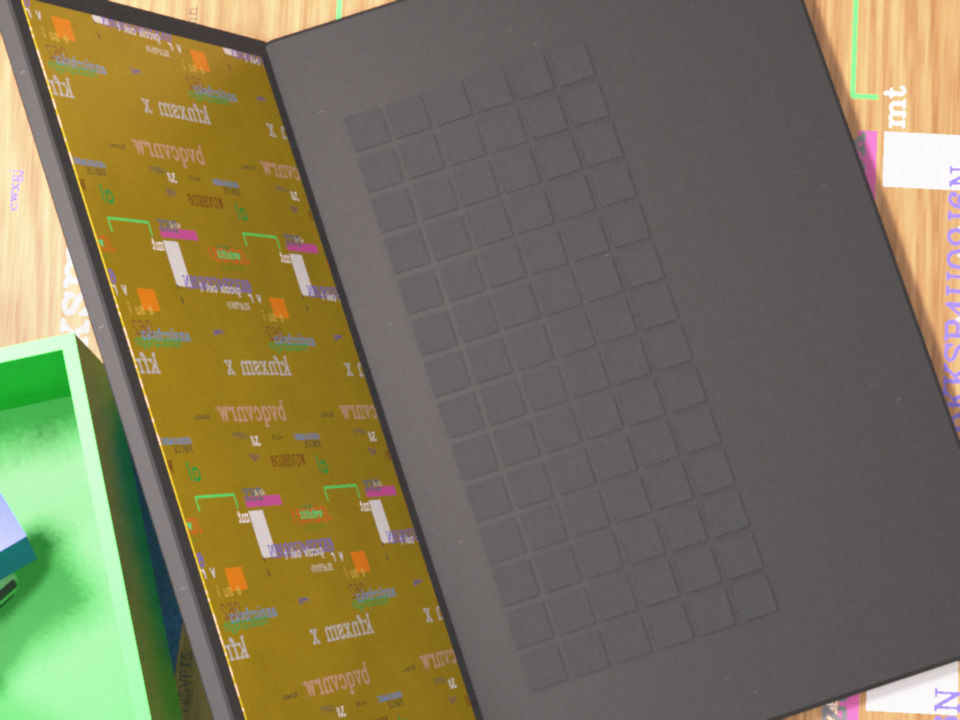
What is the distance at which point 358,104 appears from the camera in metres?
1.211

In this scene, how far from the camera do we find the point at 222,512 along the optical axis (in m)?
1.023

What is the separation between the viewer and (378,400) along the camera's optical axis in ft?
3.907

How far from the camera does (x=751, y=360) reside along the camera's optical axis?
47.05 inches

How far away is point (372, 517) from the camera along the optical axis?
3.745 ft

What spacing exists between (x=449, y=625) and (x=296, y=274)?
163mm

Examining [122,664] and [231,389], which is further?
[122,664]

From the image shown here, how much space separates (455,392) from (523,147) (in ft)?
0.369

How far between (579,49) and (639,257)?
9.7 cm

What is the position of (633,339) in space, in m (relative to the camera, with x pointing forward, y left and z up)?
(1.196, -0.067, 0.009)

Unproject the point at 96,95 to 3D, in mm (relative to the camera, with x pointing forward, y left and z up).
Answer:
(1050, 146, 101)

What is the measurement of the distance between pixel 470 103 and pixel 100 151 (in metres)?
0.226

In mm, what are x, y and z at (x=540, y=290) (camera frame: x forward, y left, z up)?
(1198, -26, 30)

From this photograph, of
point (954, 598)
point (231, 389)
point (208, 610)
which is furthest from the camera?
point (954, 598)

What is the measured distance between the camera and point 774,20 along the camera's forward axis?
1217mm

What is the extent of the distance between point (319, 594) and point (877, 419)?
27.1 centimetres

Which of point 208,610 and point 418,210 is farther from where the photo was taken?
point 418,210

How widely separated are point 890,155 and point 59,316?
1.227 feet

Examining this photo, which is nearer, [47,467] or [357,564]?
[357,564]

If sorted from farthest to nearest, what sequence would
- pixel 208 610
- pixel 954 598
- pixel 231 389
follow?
pixel 954 598 > pixel 231 389 > pixel 208 610

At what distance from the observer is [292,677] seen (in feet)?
3.370

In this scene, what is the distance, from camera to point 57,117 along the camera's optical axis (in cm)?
101.6

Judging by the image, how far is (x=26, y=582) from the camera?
1.190 metres
